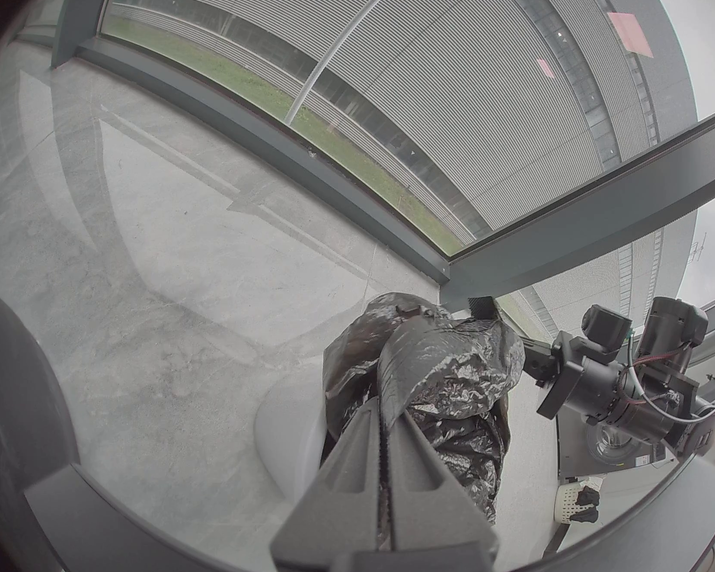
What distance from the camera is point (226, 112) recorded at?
0.346 meters

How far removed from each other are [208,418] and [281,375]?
123mm

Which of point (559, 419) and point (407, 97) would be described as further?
point (559, 419)

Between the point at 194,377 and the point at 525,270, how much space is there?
654 mm

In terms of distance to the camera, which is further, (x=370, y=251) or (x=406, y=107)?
(x=370, y=251)

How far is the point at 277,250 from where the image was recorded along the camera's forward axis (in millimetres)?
391

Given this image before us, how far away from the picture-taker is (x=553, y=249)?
0.385m

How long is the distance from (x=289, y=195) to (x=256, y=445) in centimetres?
44.8

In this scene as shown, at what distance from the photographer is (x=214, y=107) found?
1.086 ft

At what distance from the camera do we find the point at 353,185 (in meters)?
0.509

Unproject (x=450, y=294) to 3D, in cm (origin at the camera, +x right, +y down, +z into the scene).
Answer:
(26.7, 2.4, 61.0)

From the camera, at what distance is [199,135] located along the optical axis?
13.58 inches

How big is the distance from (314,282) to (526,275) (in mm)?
472

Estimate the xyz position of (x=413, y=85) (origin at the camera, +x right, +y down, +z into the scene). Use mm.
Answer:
(102, -399, 340)

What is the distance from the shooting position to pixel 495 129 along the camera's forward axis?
1.189 feet

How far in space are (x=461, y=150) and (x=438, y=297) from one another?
409mm

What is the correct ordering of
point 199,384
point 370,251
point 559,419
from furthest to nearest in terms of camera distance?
point 559,419 > point 370,251 > point 199,384

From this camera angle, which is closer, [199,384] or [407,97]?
[199,384]

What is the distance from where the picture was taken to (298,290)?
392mm

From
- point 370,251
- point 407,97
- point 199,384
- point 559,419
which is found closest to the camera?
point 199,384

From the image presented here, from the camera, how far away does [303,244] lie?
0.428 metres

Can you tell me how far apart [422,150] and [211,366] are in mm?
569

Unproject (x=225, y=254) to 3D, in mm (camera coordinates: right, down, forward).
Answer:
(-213, -51, 332)
